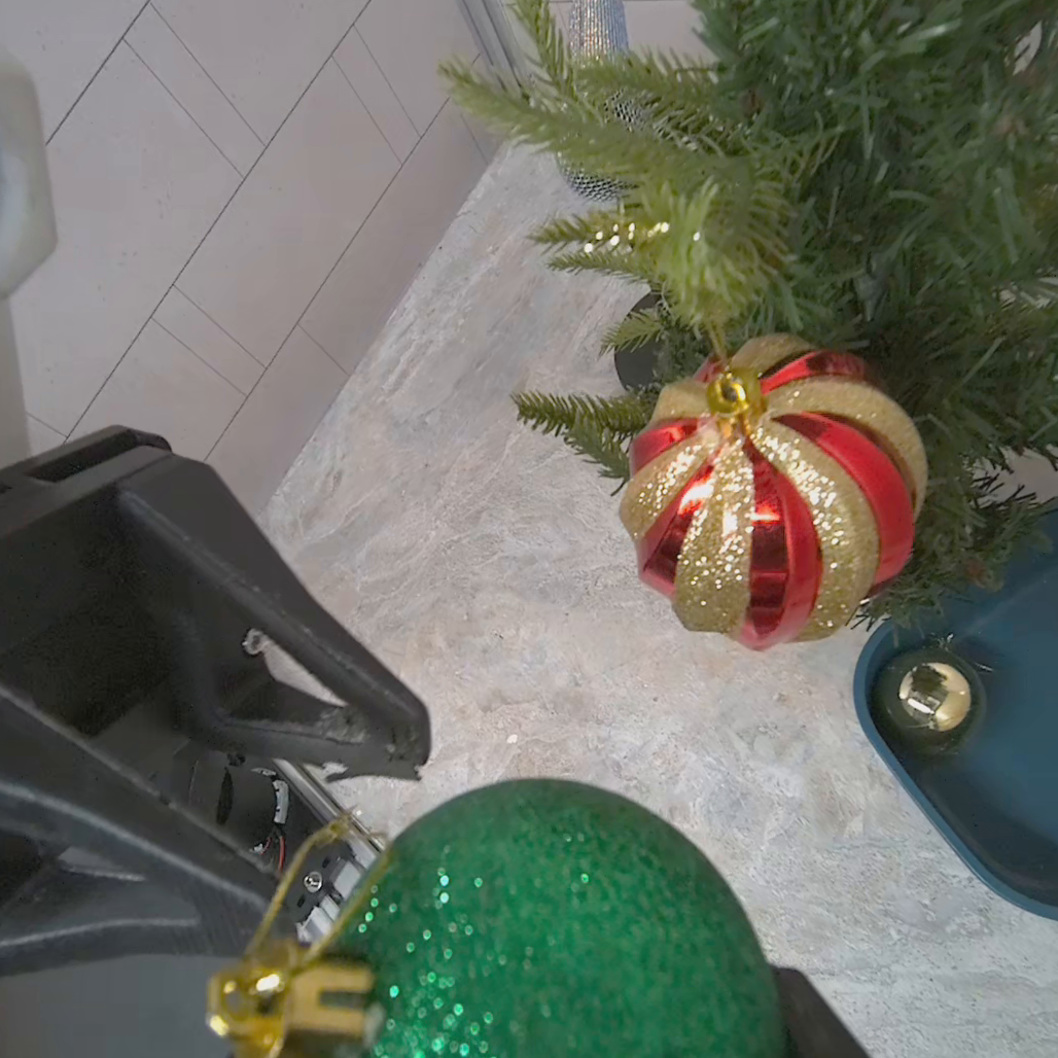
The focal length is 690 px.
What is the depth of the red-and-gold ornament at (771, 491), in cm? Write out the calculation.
Actual size ≈ 6.7 cm
Opposite edges: (674, 382), (865, 596)
Apparent size = sqrt((865 - 674)^2 + (596 - 382)^2) = 287 px
Depth = focal length * actual size / apparent size = 690 * 6.7 / 287 = 16.1 cm
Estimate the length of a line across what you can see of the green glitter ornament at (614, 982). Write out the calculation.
Actual size ≈ 4.2 cm
Opposite edges: (375, 982), (773, 982)
Apparent size = 773 - 375 = 398 px
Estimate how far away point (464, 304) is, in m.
0.76
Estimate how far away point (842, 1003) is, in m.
0.40
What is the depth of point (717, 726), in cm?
48.6
